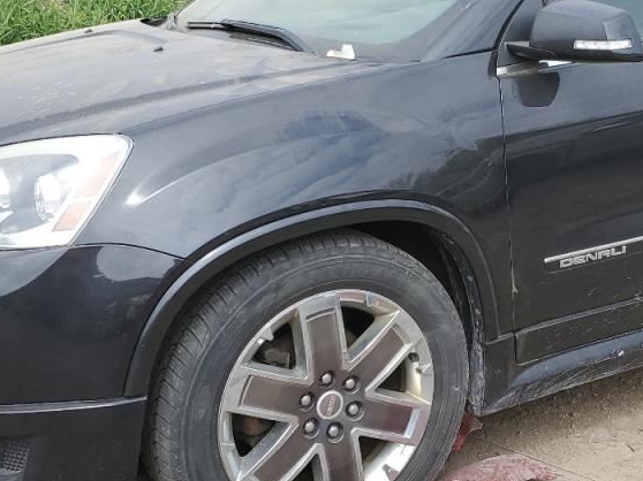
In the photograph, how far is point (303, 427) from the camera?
9.69 feet

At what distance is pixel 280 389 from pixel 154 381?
0.94 ft

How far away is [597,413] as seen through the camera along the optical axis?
389cm

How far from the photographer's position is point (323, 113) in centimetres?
296

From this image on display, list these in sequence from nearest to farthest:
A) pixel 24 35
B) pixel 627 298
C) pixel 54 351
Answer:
pixel 54 351
pixel 627 298
pixel 24 35

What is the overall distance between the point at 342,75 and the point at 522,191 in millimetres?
549

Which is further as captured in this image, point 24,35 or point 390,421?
point 24,35

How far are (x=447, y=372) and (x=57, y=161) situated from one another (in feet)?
3.55

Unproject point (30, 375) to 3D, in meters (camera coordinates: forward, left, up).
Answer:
(2.74, 0.62, -0.29)

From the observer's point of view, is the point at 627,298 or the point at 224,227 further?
the point at 627,298

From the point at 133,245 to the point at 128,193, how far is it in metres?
0.12

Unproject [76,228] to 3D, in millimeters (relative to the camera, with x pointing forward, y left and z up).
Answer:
(2721, 518, 27)

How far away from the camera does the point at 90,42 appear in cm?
379

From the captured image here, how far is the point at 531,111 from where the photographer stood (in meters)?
3.16

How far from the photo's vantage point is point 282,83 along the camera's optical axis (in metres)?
3.05

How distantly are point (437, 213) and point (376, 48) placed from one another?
0.52 metres

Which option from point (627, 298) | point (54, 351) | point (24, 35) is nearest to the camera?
point (54, 351)

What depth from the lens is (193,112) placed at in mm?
2897

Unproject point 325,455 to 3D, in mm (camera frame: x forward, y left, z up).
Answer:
(2984, -12, -513)

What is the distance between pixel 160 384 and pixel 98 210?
0.42 metres

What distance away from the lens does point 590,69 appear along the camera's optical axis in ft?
10.7

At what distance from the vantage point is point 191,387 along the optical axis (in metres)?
2.80
